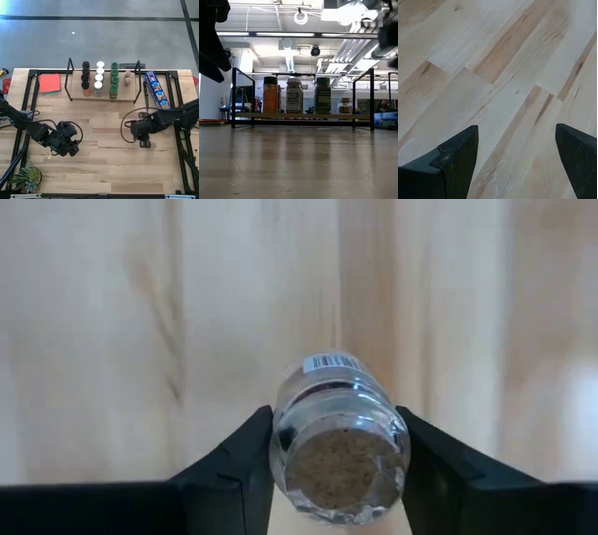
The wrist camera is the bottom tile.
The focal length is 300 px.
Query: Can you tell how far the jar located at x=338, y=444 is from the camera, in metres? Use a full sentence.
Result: The jar located at x=338, y=444 has a depth from the camera of 0.072 meters.
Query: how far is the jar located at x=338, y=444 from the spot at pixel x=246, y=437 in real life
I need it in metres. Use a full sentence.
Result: A string stretched from the spot at pixel x=246, y=437 to the jar located at x=338, y=444 would measure 0.025 meters.
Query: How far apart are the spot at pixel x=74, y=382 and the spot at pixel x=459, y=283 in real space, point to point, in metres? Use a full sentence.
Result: A straight line from the spot at pixel x=74, y=382 to the spot at pixel x=459, y=283 would be 0.205 meters long.
